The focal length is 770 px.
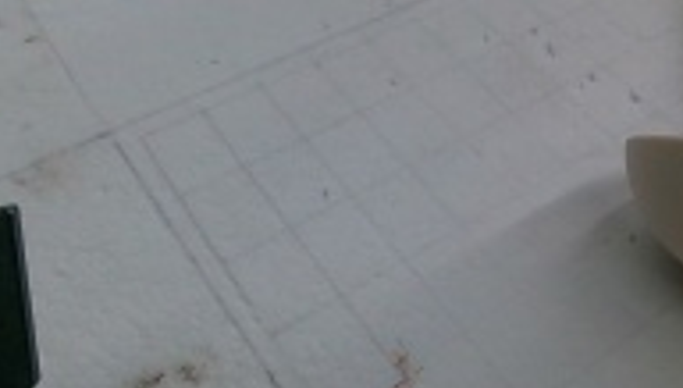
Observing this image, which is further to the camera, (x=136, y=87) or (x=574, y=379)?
(x=136, y=87)

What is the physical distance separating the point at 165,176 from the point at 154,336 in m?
0.048

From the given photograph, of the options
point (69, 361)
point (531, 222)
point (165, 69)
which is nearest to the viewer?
point (69, 361)

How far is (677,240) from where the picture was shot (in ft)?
0.600

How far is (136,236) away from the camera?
0.198 meters

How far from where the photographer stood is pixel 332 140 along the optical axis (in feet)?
0.730

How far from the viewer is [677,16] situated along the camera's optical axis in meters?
0.267

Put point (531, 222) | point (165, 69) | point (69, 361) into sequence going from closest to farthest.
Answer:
point (69, 361) < point (531, 222) < point (165, 69)

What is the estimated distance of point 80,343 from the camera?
0.589 ft

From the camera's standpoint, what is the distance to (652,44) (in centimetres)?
25.8

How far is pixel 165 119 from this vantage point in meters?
0.222

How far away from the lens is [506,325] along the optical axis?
192 millimetres

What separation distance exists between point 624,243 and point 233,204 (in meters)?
0.105

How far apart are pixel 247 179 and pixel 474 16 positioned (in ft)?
0.333

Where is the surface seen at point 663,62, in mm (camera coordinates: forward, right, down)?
(253, 104, -43)

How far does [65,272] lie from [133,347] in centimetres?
2.7

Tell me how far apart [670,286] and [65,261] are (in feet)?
0.508

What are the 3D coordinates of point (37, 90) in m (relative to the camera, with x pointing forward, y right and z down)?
(0.225, -0.089, -0.030)

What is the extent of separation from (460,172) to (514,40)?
0.060 meters

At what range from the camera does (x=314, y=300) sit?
19.1 cm

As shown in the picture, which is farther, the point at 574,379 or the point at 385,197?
the point at 385,197

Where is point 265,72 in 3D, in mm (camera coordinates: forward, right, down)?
(236, -24, -37)

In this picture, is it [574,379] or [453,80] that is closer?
[574,379]
